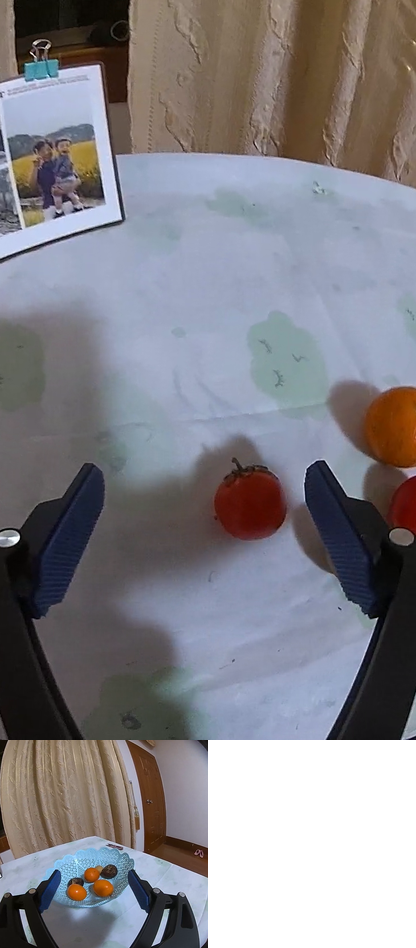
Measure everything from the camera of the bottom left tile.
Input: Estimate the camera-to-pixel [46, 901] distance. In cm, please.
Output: 6.2
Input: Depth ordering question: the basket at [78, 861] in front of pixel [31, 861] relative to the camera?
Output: yep
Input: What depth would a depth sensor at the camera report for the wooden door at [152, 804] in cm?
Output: 147.7
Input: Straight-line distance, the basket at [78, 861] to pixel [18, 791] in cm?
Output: 67.2
